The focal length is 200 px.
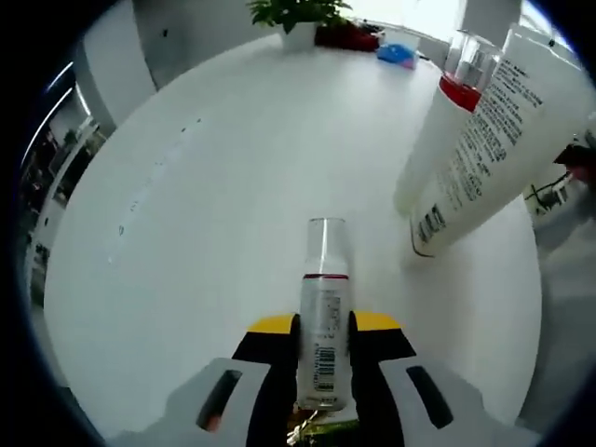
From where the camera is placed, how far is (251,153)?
218 mm

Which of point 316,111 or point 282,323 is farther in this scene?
point 316,111

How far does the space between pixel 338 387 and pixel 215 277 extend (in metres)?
0.129

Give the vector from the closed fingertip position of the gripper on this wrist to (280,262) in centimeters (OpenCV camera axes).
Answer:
(-2.7, -2.4, 3.4)

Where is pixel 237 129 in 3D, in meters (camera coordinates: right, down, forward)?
(-0.115, -0.145, 0.244)

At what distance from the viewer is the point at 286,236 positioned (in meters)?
0.169

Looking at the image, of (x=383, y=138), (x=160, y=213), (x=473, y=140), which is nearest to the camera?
(x=473, y=140)

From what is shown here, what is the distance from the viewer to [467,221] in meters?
0.077

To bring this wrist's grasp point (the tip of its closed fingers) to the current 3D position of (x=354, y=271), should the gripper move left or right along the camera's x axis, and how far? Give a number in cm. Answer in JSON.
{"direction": "right", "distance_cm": 3.2}

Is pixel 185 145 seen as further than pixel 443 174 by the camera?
Yes

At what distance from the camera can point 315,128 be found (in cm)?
23.9

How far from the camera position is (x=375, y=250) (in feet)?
0.537

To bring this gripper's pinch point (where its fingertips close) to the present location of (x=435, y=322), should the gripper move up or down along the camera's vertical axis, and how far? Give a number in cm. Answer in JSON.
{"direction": "down", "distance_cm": 2.9}

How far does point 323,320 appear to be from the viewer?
10.1cm

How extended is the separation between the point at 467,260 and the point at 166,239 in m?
0.317

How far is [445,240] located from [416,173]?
0.193 feet

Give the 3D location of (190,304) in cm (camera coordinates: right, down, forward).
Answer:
(-11.2, 6.6, 13.8)

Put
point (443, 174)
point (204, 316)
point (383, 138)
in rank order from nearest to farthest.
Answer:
point (443, 174), point (204, 316), point (383, 138)

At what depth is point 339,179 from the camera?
0.651ft

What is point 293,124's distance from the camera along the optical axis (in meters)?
0.245

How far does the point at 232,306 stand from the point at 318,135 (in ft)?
0.710

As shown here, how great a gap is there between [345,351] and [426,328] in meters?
0.088

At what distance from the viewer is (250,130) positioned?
24.0cm

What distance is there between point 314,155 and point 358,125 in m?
0.093

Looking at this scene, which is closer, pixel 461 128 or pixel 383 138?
pixel 461 128

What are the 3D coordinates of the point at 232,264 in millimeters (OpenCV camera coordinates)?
(-73, 30, 156)

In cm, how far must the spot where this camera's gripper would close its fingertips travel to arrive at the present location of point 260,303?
4.7
